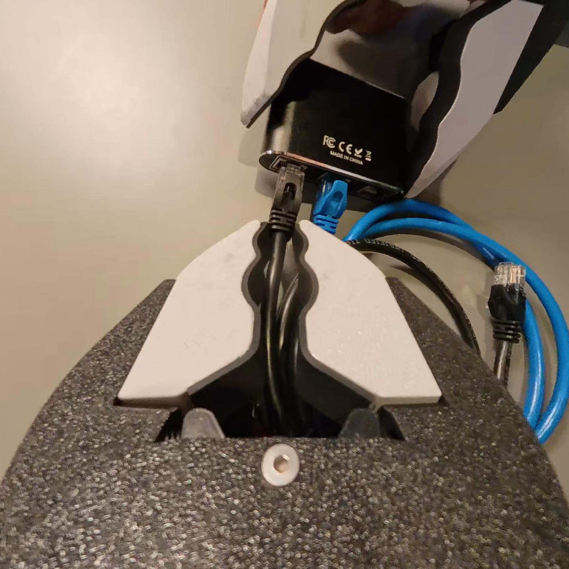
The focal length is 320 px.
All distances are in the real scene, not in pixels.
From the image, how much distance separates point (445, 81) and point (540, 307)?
0.436 feet

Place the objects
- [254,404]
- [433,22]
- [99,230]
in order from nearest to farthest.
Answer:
[254,404] → [99,230] → [433,22]

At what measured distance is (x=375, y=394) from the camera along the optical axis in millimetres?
67

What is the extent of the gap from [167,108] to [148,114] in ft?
0.033

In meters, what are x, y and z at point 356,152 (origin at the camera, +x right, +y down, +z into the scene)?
(0.034, -0.064, 0.144)

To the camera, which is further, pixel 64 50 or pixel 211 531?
pixel 64 50

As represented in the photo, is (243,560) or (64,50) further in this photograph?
(64,50)

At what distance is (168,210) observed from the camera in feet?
0.492

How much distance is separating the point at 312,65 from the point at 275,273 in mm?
105

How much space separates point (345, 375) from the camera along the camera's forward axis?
0.070 m

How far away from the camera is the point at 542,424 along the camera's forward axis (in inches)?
6.16

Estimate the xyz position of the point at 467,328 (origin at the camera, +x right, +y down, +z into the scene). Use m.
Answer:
(0.091, 0.020, 0.160)

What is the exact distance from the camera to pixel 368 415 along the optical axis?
0.063m

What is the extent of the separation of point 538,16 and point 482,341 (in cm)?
14.6

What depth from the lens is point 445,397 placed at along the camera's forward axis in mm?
67

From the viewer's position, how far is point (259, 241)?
0.372 feet

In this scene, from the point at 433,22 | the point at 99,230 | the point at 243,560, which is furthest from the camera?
the point at 433,22

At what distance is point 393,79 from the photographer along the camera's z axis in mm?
188

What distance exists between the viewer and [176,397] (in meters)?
0.066

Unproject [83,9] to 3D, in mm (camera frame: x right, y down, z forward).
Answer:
(-112, -153, 157)

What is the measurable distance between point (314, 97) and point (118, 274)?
0.122 metres

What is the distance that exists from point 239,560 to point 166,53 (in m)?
0.213

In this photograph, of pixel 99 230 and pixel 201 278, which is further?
pixel 99 230
